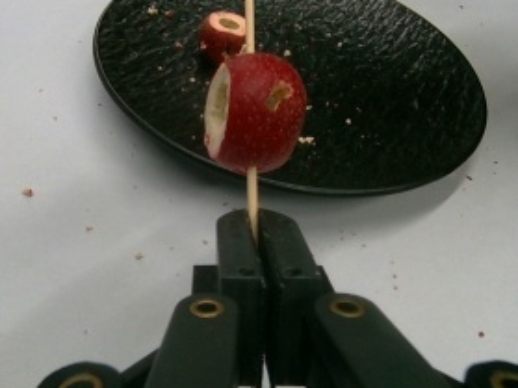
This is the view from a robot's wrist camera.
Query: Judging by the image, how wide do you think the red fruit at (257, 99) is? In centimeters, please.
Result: About 2.3 cm.
